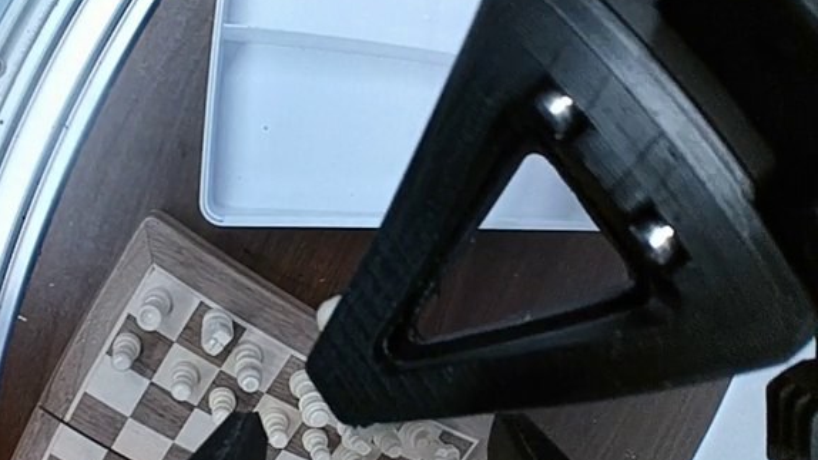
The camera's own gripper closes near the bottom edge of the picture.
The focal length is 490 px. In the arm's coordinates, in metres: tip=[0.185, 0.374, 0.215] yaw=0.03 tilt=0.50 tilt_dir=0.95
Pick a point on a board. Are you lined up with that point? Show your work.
Board: pixel (120, 437)
Where the gripper would land: (269, 267)
Offset right in the picture ≈ -0.102 m
Offset up in the picture ≈ -0.099 m
Picture right, in the arm's axes = (cos(yaw), sin(yaw)) = (cos(0.03), sin(0.03)) = (1.000, 0.030)
Picture up, in the arm's axes = (-sin(yaw), cos(yaw)) = (-0.030, 1.000)
Move = offset right × picture right + offset up × picture up = -0.102 × (1.000, 0.030) + (-0.099) × (-0.030, 1.000) = (-0.099, -0.102) m
Target = tip + move = (0.185, 0.374) + (-0.099, -0.102) = (0.086, 0.272) m
Distance to move = √((-0.099)² + (-0.102)²) = 0.142 m
Lined up (within 0.02 m)? 0.142 ≥ 0.02, so no
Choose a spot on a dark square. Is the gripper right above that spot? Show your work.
Dark square: pixel (97, 420)
Where the gripper would land: (269, 267)
Offset right in the picture ≈ -0.115 m
Offset up in the picture ≈ -0.087 m
Picture right, in the arm's axes = (cos(yaw), sin(yaw)) = (cos(0.03), sin(0.03)) = (1.000, 0.030)
Picture up, in the arm's axes = (-sin(yaw), cos(yaw)) = (-0.030, 1.000)
Move = offset right × picture right + offset up × picture up = -0.115 × (1.000, 0.030) + (-0.087) × (-0.030, 1.000) = (-0.112, -0.090) m
Target = tip + move = (0.185, 0.374) + (-0.112, -0.090) = (0.073, 0.284) m
Distance to move = √((-0.112)² + (-0.090)²) = 0.144 m
Lined up (within 0.02 m)? 0.144 ≥ 0.02, so no
